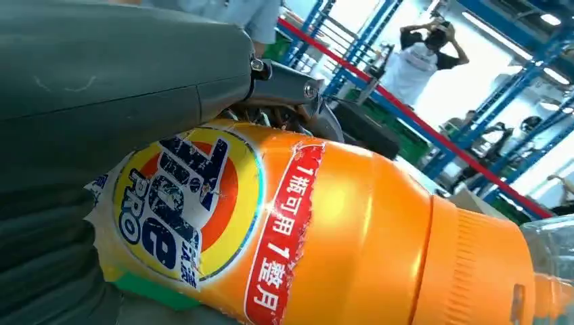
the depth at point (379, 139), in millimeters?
869 mm
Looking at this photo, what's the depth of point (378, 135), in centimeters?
87.3 cm
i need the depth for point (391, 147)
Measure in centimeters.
87.9 cm
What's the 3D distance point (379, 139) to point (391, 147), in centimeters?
4.7 cm
